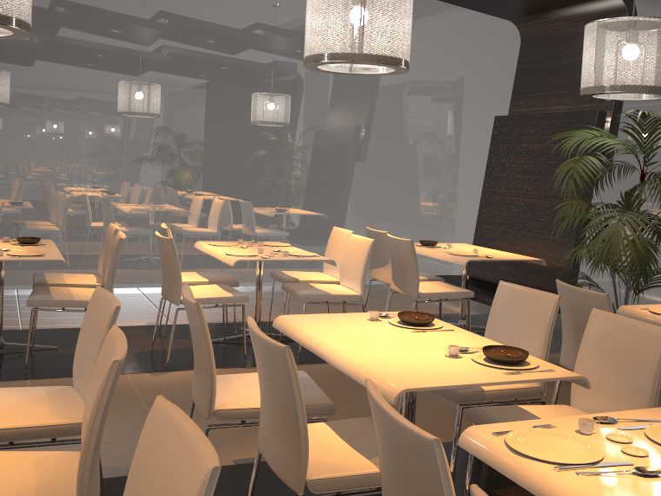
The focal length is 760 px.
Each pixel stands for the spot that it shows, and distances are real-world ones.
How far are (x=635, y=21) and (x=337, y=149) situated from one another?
411 centimetres

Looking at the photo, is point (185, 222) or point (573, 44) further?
point (185, 222)

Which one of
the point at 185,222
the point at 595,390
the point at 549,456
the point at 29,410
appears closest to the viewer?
the point at 549,456

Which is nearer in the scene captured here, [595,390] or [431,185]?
[595,390]

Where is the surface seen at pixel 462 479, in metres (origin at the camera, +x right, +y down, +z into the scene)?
(0.61, 1.06, 3.62)

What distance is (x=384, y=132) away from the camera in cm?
883

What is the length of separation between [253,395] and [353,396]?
67.5 inches

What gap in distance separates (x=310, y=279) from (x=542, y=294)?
2.87 m

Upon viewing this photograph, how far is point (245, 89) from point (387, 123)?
1751 mm

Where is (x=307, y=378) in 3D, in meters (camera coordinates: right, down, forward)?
(-0.10, 0.57, 3.42)

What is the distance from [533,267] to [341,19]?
3399 millimetres

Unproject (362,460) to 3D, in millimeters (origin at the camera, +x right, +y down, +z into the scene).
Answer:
(104, 686, 2523)

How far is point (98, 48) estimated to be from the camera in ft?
24.4

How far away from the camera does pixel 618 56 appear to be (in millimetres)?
5062

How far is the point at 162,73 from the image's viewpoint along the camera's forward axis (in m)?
7.72

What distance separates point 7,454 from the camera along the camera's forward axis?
239 centimetres

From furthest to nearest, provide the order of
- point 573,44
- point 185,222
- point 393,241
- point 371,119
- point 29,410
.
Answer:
point 371,119 > point 185,222 > point 573,44 > point 393,241 > point 29,410

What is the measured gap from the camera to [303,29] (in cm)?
827

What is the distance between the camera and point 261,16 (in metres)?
8.07

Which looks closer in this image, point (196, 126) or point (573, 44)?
point (573, 44)

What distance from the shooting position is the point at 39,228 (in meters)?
7.43

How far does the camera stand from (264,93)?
8.18 m

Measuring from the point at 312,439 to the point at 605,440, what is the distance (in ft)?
3.32
